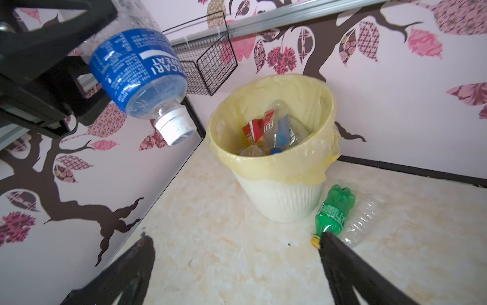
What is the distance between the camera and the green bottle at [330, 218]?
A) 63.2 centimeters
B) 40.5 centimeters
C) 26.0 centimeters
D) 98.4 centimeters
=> B)
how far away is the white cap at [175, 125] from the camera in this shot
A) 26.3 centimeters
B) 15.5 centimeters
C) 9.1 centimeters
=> B)
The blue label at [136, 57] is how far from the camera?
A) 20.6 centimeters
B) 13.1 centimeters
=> B)
